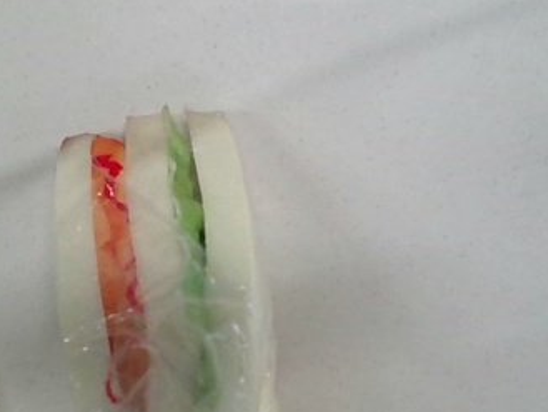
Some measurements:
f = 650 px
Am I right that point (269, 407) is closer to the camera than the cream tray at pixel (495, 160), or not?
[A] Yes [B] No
A
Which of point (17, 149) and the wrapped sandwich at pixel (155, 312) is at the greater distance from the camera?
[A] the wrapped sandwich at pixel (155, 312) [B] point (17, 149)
B
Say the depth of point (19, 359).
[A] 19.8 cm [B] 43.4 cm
A
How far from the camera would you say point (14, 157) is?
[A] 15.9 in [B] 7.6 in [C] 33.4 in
B
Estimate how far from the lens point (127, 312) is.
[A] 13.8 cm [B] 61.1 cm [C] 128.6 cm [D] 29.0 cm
A
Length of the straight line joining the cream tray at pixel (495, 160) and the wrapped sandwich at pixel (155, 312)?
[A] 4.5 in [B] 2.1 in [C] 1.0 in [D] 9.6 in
A
